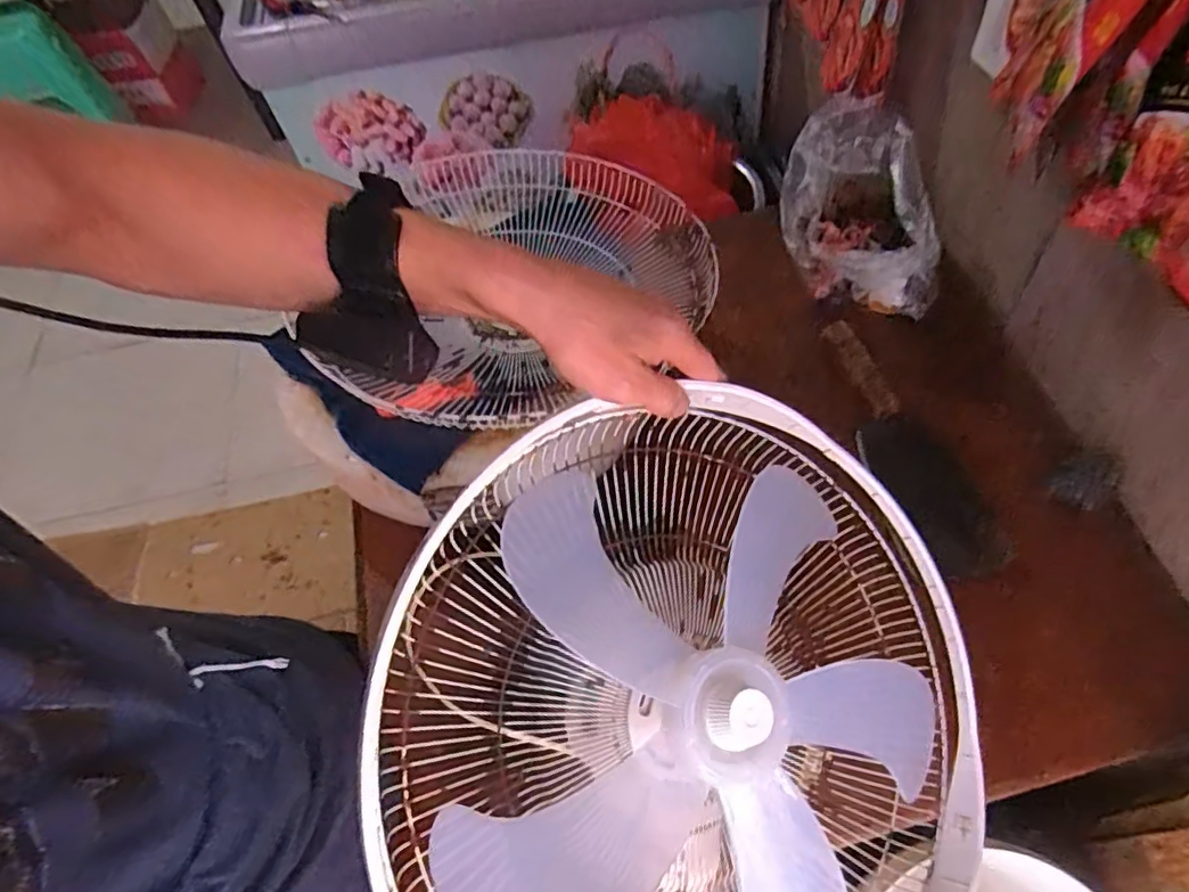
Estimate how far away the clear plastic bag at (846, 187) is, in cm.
85.1
